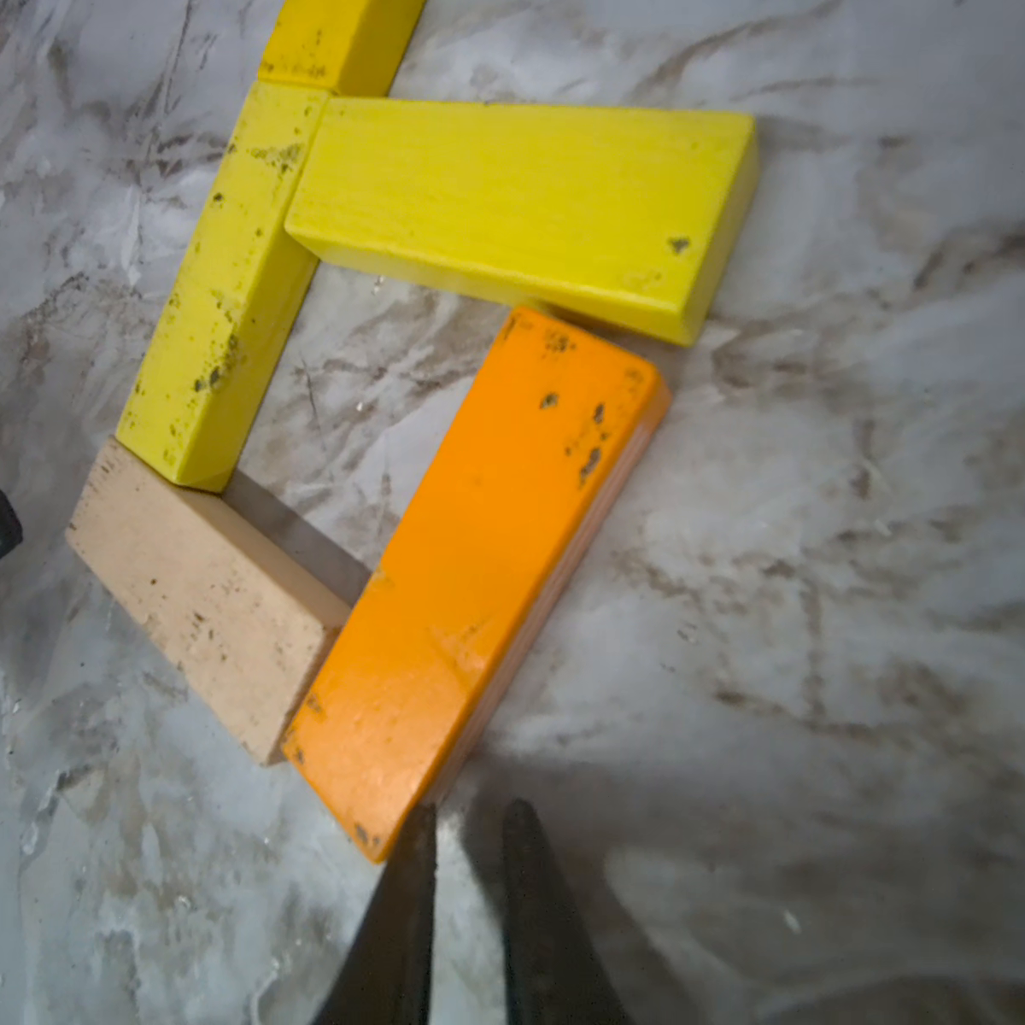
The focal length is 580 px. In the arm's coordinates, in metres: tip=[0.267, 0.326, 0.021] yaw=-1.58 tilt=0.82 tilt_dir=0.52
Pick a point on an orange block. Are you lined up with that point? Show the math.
Orange block: at (481, 570)
Going straight down, the gripper lands at: (490, 828)
Offset right in the image: about 0.006 m
Offset up in the image: about 0.040 m
Image right, in the arm's axes = (cos(yaw), sin(yaw)) = (cos(-1.58), sin(-1.58)) = (-0.009, -1.000)
Image up, in the arm's axes = (-sin(yaw), cos(yaw)) = (1.000, -0.009)
Move = offset right * image right + offset up * image up = 0.006 * (-0.009, -1.000) + 0.040 * (1.000, -0.009) = (0.040, -0.006) m
Goal = tip + move = (0.267, 0.326) + (0.040, -0.006) = (0.307, 0.320) m
Length of the move = sqrt(0.040^2 + (-0.006)^2) = 0.040 m
Lined up (within 0.02 m)? 0.040 >= 0.02, so no
